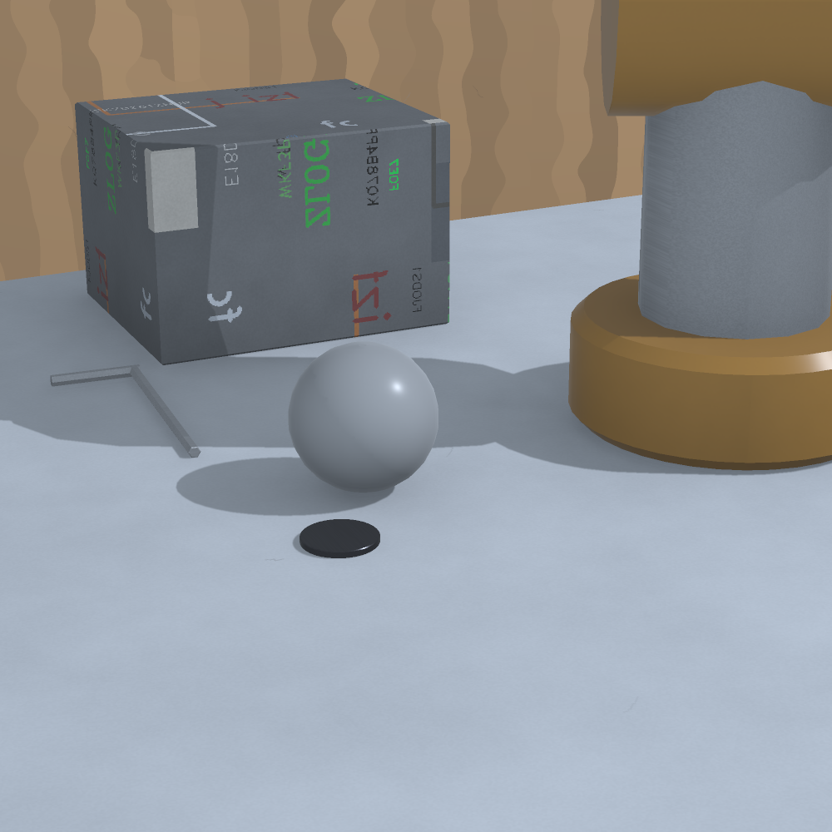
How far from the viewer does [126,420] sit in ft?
1.958

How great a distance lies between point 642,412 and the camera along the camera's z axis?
55.8cm

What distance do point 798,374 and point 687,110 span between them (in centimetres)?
8.2

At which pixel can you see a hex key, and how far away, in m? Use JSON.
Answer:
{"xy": [144, 387], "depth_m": 0.617}

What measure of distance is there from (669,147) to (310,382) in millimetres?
127

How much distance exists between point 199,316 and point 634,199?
0.929 ft

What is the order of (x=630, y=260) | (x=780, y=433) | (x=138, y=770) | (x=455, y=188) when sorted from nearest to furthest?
(x=138, y=770) → (x=780, y=433) → (x=630, y=260) → (x=455, y=188)

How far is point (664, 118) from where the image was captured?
0.553m

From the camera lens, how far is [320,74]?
114.5cm

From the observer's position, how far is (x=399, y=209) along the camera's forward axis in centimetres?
66.5

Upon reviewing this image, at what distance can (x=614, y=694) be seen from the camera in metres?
0.431

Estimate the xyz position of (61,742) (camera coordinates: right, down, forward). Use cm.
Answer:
(-7.7, 7.1, 41.2)

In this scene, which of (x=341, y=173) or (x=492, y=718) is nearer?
(x=492, y=718)

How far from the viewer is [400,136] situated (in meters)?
0.656

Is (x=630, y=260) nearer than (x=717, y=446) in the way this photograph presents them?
No

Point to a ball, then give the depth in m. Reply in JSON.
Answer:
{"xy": [363, 417], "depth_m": 0.517}

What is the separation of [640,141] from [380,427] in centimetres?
78.8

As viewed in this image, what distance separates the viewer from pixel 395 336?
67.5cm

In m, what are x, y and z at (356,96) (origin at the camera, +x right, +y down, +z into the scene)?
(-0.022, -0.119, 0.706)
